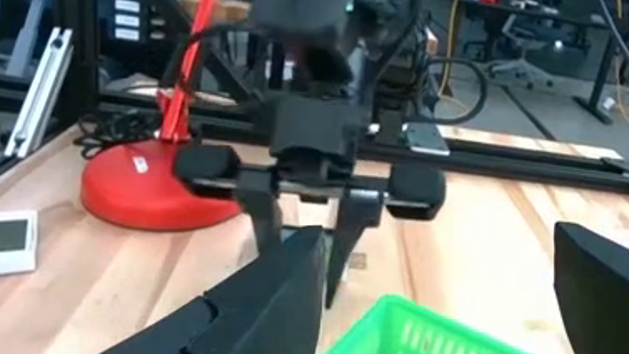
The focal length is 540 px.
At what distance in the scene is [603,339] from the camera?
0.080 meters

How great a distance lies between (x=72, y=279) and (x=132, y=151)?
0.168 meters

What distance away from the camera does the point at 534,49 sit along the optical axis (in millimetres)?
4481

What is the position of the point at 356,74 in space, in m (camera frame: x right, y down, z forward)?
(0.031, -0.075, 0.397)

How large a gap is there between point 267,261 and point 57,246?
0.409 m

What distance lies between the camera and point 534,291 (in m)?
0.453

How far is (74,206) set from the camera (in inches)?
19.90

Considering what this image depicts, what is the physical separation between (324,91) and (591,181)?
460 millimetres

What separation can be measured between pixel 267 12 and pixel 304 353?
27.9cm

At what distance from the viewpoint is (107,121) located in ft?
2.142

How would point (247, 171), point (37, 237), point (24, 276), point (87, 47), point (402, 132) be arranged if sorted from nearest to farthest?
point (247, 171) → point (24, 276) → point (37, 237) → point (87, 47) → point (402, 132)

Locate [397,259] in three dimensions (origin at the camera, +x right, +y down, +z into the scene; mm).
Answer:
(75, 73, 478)

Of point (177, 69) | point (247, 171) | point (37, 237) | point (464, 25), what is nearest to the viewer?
point (247, 171)

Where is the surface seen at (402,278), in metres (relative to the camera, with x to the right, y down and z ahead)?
(0.075, 0.085, 0.455)

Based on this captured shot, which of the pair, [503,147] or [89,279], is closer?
[89,279]

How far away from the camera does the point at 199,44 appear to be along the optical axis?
0.552 meters

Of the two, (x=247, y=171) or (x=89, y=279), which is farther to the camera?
(x=89, y=279)

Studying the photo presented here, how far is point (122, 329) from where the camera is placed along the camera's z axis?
375mm

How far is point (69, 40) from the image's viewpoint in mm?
630

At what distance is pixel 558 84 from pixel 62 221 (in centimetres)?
477.0

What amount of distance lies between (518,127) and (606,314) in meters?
3.535

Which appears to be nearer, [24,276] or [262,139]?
[24,276]

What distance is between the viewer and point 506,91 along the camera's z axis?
4206mm
